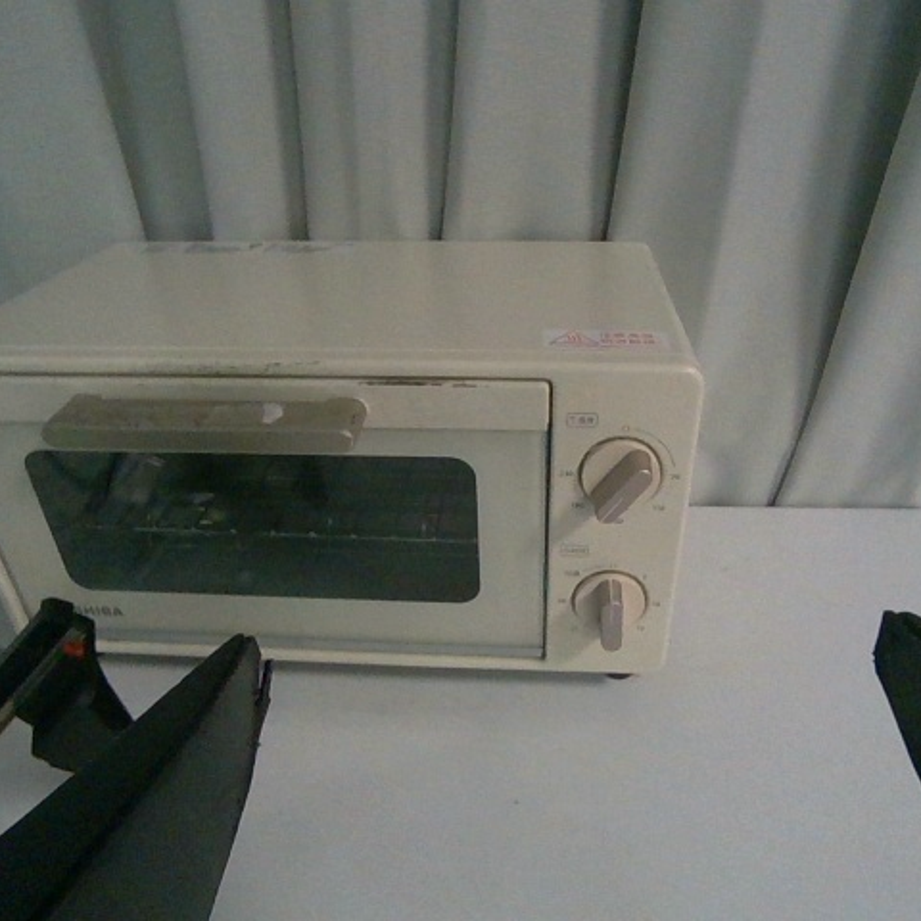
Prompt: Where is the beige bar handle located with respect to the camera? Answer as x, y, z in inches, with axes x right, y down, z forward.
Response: (-4.4, -0.8, 12.4)

